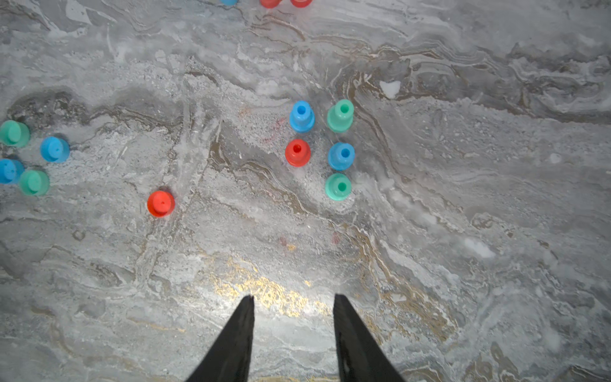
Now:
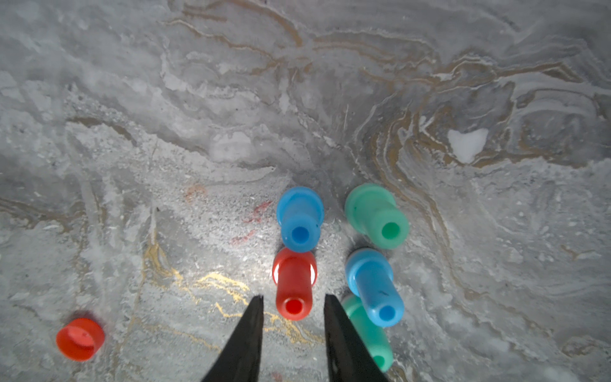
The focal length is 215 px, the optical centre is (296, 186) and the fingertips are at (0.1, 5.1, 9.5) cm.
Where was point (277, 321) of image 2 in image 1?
[285, 196]
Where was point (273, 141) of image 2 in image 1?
[289, 85]
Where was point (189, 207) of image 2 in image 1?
[240, 120]
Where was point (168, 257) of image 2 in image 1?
[224, 150]
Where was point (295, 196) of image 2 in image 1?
[299, 107]
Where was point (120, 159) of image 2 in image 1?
[208, 93]
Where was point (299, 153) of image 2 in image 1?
[302, 91]
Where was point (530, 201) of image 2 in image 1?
[430, 120]
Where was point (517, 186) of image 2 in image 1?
[421, 111]
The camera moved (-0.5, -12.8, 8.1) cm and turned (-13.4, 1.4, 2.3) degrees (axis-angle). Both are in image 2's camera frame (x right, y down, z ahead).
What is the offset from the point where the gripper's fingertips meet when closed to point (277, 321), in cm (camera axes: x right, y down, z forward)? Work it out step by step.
In image 1: (285, 196)
Lens distortion: small
Corrected for the turn = (285, 196) rotated by (13.4, -1.4, -2.3) degrees = (279, 146)
Parallax in y = 146 - 321 = -175 px
Pixels from centre = 146 - 186 = -40 px
Depth = (focal length × move down - pixels from centre × move ahead) / parallax = (215 × (-12.8) - (-40) × 8.1) / (-175) = (-2752 - (-324)) / (-175) = -2428 / (-175) = 13.9 cm
Right of the camera ≈ -1.2 cm
Down from the camera ≈ 8.2 cm
Offset = (right, down, depth) - fingertips = (-1.2, 8.2, 13.9) - (0.1, 5.1, 9.5) = (-1.3, 3.1, 4.4) cm
Would the fingertips close on that exact spot? no
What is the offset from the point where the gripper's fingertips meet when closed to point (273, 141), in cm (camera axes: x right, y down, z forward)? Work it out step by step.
In image 1: (289, 85)
Lens distortion: small, but non-square pixels can throw off triangulation
Depth ≈ 11.9 cm
Right of the camera ≈ -1.3 cm
Down from the camera ≈ -2.3 cm
Offset = (right, down, depth) - fingertips = (-1.3, -2.3, 11.9) - (0.1, 5.1, 9.5) = (-1.4, -7.4, 2.4) cm
Would the fingertips close on that exact spot? no
